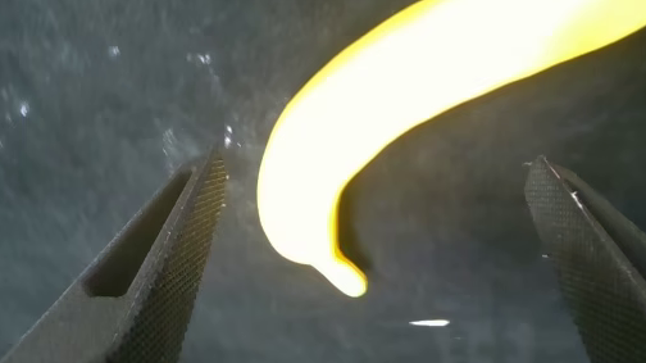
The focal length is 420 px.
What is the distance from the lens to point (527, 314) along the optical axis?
0.689ft

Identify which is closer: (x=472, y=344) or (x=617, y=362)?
(x=617, y=362)

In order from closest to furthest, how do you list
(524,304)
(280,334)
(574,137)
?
(574,137), (524,304), (280,334)

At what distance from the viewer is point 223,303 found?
253 millimetres

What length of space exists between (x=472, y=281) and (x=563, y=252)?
10.8 centimetres

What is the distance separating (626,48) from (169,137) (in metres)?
0.186

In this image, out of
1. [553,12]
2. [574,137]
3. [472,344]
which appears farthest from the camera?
[472,344]

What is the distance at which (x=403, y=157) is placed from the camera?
17.8 centimetres

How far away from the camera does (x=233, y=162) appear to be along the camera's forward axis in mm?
196

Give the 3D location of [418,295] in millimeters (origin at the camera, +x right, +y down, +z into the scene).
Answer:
(51, 61, 219)

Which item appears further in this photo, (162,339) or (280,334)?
(280,334)

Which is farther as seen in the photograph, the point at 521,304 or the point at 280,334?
the point at 280,334

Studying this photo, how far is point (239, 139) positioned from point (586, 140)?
0.144 metres

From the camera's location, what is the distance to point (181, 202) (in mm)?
105

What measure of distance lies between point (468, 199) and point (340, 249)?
2.73 inches

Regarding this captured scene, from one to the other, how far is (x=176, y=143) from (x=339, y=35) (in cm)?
9.2

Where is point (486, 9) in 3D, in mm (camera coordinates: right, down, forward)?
(48, -51, 121)

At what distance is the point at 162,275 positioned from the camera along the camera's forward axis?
3.48 inches

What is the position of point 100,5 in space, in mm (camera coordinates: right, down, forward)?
(-87, -69, 168)

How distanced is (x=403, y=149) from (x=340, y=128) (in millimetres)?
40

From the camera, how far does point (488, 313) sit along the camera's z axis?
0.215m

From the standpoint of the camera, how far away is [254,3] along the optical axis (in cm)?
15.6

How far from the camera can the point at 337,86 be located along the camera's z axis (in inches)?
5.40
